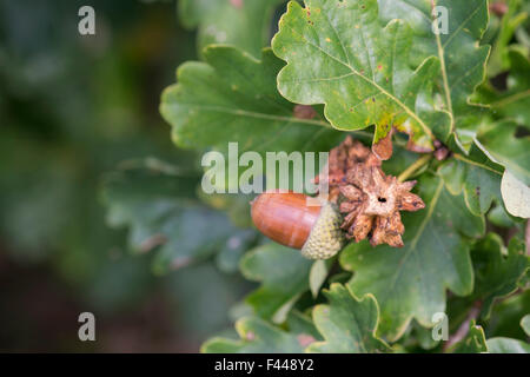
Question: What would the acorn cap measure tip to tip? Give it in cm. Answer in JSON.
Answer: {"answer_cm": 1.6}

Question: Ignore everything else; how wide is the acorn at x=299, y=223? Give it in cm. Answer in JSON.
Answer: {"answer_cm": 1.6}

Question: What's the as-the-crow-flies distance from the green oak leaf at x=238, y=107 to the leaf midrib at x=370, y=83? Give it in cm. Answer in JSON.
Answer: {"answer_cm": 4.6}

Question: Could you tell me how long the acorn at x=299, y=223 is in the real world? Give it in cm. Answer in JSON.
Answer: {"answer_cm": 2.9}

Question: What is the true 3D distance from the acorn cap at x=325, y=235 to the acorn at x=299, y=223? Give it in cm. Answer in JSON.
Answer: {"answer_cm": 0.8}

